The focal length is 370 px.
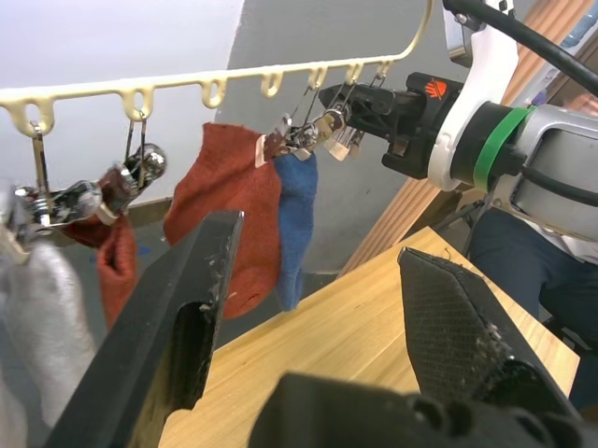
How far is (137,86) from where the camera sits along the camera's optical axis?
6.12 inches

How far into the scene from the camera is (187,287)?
0.065 metres

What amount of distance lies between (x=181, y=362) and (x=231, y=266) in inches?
0.89

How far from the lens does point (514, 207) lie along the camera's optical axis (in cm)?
19.0

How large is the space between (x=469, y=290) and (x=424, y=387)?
2.4 cm

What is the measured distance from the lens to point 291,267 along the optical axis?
0.967 ft

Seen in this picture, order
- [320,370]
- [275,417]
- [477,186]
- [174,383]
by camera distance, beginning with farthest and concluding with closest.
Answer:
[320,370], [477,186], [174,383], [275,417]

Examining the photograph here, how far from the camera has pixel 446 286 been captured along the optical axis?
0.079 metres

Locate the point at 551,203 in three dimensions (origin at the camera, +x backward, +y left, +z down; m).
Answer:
(-0.177, -0.126, -0.011)

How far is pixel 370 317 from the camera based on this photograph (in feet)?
1.397

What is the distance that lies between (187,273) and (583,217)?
0.187m

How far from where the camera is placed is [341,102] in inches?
8.68

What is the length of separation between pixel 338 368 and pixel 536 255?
773 mm

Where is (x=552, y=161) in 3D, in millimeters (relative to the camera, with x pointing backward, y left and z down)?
(-172, -123, -31)

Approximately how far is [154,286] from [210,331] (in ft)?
0.042

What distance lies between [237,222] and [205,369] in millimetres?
34

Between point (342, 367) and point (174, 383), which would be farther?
point (342, 367)

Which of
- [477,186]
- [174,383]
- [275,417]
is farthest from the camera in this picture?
[477,186]

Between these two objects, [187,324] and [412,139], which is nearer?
[187,324]

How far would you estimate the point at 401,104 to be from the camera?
205mm

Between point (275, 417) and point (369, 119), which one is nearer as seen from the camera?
point (275, 417)

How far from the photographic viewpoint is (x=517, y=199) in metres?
0.188

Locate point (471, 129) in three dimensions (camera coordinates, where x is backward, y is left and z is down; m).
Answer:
(-0.192, -0.093, -0.051)
